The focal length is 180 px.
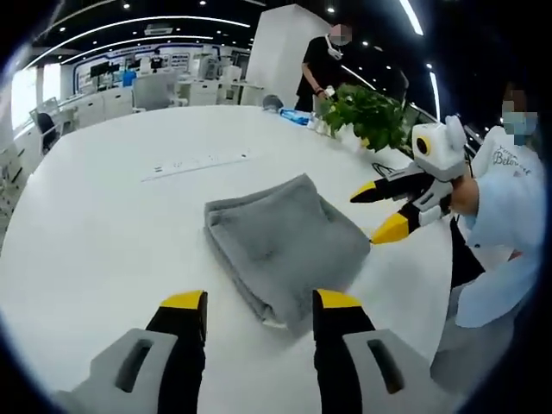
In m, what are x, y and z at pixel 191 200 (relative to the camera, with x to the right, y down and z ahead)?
(-0.125, -0.016, 0.275)

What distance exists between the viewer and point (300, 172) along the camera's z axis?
1.394 ft

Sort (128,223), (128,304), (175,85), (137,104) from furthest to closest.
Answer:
1. (175,85)
2. (137,104)
3. (128,223)
4. (128,304)

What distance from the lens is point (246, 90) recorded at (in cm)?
285.6

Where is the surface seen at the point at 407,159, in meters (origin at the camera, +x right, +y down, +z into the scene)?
(1.083, -0.398, 1.100)

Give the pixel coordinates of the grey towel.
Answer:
(280, 241)

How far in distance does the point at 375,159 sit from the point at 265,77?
2845 mm

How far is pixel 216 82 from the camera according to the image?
204.9 cm

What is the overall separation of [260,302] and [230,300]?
3.3cm

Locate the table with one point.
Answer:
[95, 224]

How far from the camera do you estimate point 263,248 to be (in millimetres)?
210

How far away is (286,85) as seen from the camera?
2536 mm

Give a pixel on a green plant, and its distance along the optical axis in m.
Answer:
(368, 114), 0.539 m

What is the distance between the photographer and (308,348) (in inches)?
5.93

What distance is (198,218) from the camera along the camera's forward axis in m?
0.252

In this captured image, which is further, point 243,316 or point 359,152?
point 359,152

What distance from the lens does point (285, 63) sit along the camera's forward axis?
226.7 cm

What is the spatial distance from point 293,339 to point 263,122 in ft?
2.369

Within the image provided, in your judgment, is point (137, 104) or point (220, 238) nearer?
point (220, 238)
